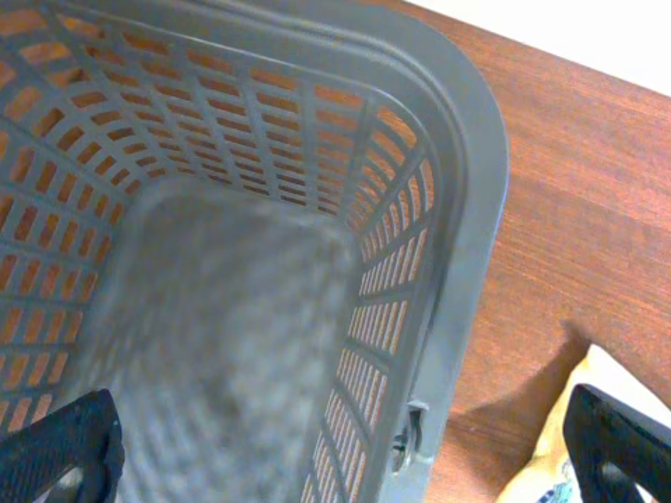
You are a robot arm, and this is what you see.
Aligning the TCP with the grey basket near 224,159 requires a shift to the left.
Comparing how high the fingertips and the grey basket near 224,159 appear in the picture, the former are lower.
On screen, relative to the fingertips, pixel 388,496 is lower.
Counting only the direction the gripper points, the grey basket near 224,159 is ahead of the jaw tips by 29.3 cm.
